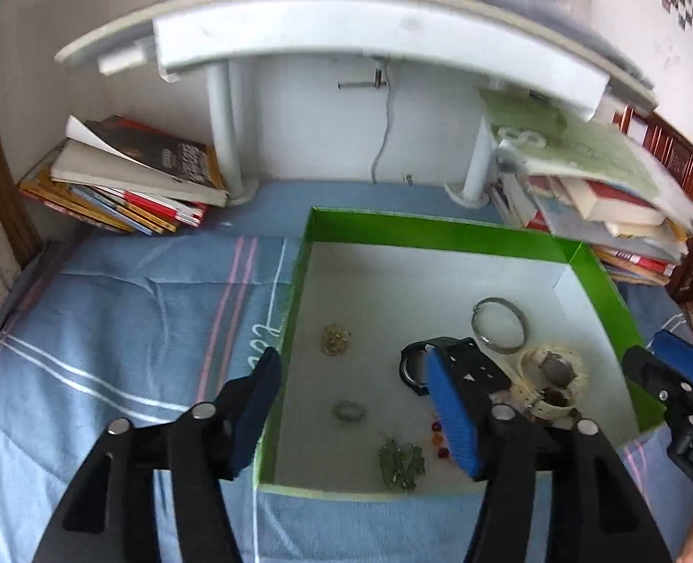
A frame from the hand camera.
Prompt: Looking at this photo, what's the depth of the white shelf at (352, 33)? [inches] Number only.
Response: 3.9

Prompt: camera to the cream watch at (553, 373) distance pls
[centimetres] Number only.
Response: 19.8

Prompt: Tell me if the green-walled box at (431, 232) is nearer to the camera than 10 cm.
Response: No

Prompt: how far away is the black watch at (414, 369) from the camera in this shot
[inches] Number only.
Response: 8.7

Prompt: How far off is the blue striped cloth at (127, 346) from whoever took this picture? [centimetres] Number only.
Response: 21.7

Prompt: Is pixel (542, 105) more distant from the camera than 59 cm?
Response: No

